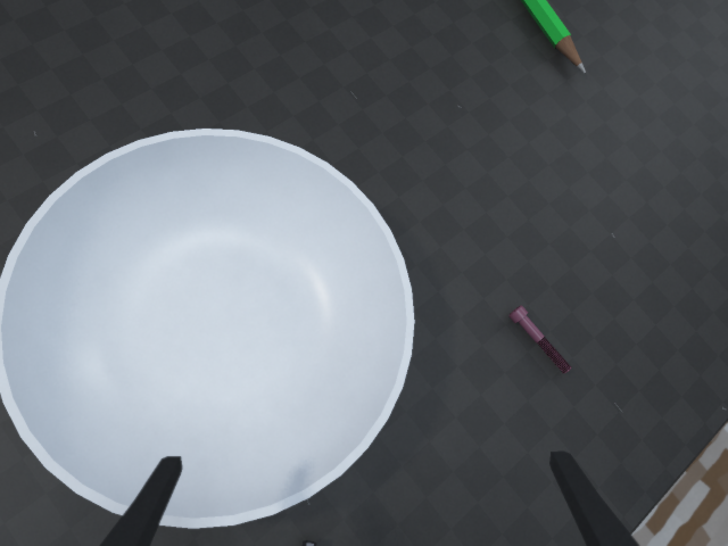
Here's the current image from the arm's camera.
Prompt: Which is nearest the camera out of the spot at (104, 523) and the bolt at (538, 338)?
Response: That would be the spot at (104, 523).

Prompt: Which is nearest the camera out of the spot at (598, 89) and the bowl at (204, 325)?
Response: That would be the bowl at (204, 325).

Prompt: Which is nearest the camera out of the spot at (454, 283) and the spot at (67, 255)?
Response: That would be the spot at (67, 255).

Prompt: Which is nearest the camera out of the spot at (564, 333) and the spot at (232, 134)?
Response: That would be the spot at (232, 134).

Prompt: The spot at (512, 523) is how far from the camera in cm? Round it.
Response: It's 23 centimeters away.

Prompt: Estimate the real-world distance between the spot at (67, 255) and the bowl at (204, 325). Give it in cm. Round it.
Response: Approximately 6 centimeters.

